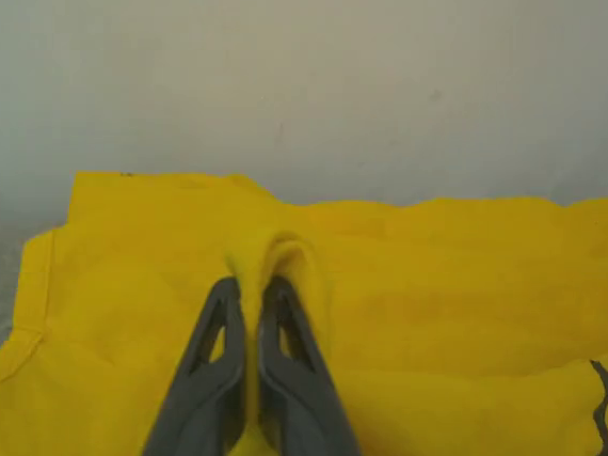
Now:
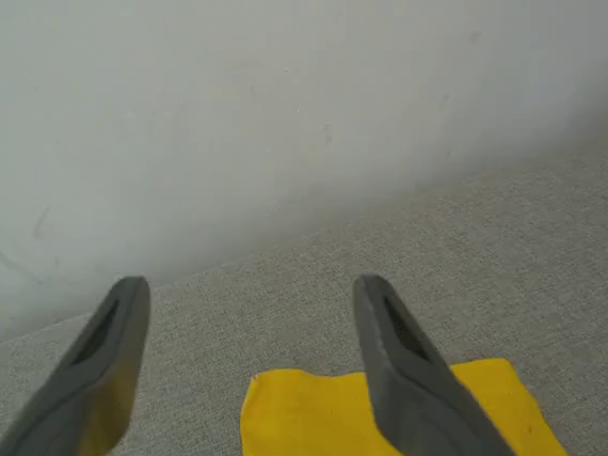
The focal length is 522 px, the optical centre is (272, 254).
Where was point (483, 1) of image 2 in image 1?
[458, 92]
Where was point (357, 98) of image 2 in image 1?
[327, 137]
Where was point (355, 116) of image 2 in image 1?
[319, 154]
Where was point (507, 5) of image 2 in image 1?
[475, 104]
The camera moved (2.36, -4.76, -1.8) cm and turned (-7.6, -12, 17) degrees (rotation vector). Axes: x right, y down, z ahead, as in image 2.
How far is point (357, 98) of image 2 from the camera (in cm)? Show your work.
Same point in image 1: (327, 137)
Lens distortion: small
Corrected for the turn = (327, 137) rotated by (7.6, 12, -17) degrees = (394, 27)
Parallax in y = 27 - 98 = -71 px
Pixels from centre = 27 - 254 = -227 px
Depth = (focal length × move down - pixels from centre × move ahead) / parallax = (522 × (-4.76) - (-227) × (-1.8)) / (-71) = (-2484.72 - 408.6) / (-71) = -2893.32 / (-71) = 40.8 cm
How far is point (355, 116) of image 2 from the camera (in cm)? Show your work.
Same point in image 1: (319, 154)
Lens distortion: small
Corrected for the turn = (319, 154) rotated by (7.6, 12, -17) degrees = (390, 48)
Parallax in y = 48 - 116 = -68 px
Pixels from centre = 48 - 254 = -206 px
Depth = (focal length × move down - pixels from centre × move ahead) / parallax = (522 × (-4.76) - (-206) × (-1.8)) / (-68) = (-2484.72 - 370.8) / (-68) = -2855.52 / (-68) = 42.0 cm
